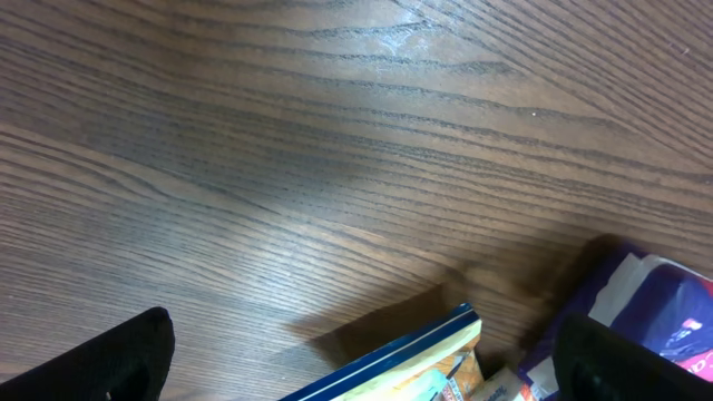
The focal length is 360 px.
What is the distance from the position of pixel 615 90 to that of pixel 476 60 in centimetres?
8.9

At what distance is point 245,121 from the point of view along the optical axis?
18.6 cm

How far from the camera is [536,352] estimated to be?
27.9 cm

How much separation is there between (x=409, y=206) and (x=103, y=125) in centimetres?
16.8

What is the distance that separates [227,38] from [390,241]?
0.144 meters

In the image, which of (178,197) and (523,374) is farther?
(523,374)

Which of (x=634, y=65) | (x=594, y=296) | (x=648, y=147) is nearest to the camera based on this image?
(x=634, y=65)

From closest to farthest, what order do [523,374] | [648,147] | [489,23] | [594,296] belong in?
1. [489,23]
2. [648,147]
3. [594,296]
4. [523,374]

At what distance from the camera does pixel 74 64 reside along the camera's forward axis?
16.4 cm

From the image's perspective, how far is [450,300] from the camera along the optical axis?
25.8 centimetres

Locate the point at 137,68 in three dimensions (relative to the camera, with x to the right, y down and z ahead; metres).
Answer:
(-0.104, -0.063, 0.168)

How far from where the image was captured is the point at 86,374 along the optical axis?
0.064 metres

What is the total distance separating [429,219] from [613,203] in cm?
12.9

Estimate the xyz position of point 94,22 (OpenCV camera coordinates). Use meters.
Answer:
(-0.117, -0.079, 0.159)

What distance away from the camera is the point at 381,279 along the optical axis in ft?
0.792

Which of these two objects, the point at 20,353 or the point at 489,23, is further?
the point at 20,353

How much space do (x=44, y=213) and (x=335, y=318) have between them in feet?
0.590

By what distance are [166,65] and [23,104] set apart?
0.226 ft

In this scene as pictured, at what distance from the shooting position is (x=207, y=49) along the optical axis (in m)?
0.169

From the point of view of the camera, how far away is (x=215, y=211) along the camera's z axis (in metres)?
0.205

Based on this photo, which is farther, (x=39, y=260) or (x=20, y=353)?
(x=20, y=353)

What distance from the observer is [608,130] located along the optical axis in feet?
0.713

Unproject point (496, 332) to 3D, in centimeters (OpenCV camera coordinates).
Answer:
(10.7, 10.2, 27.9)
